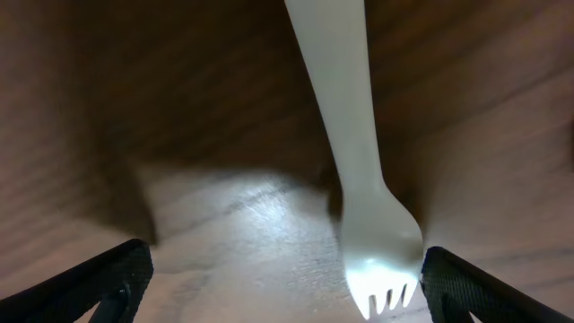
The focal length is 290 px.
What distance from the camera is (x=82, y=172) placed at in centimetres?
9.2

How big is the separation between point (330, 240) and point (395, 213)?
0.079 ft

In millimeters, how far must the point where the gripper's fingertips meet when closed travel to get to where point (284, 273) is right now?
14

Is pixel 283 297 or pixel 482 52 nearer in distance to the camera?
pixel 482 52

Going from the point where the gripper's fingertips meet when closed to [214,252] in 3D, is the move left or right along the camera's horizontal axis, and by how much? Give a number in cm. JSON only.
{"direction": "left", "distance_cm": 2.5}

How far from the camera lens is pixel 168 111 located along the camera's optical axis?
84mm

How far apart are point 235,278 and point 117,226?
0.046 metres

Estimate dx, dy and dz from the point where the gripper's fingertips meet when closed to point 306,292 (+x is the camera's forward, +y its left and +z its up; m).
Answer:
(0.016, -0.009, -0.016)

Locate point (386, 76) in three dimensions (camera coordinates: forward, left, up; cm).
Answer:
(7.9, -2.8, 2.3)

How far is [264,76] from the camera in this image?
0.261ft

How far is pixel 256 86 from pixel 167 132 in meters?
0.030

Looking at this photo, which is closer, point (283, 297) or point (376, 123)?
point (376, 123)

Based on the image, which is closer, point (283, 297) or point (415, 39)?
point (415, 39)

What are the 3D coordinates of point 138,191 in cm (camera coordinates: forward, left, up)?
(9.5, 4.8, -1.0)

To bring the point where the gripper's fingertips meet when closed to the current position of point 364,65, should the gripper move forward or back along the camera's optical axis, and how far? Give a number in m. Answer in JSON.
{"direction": "back", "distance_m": 0.019}

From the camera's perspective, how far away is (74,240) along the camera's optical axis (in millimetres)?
103

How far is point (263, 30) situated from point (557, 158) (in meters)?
0.094

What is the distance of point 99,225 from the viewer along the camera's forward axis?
3.95 inches

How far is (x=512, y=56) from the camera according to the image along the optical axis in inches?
2.99

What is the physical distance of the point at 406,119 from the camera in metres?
0.083

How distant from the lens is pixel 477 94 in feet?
0.262

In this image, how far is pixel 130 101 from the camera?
8.3 cm

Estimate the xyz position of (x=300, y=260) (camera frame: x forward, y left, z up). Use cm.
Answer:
(10.4, -0.6, -3.6)

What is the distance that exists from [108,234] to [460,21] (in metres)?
0.127

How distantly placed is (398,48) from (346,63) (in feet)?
0.048
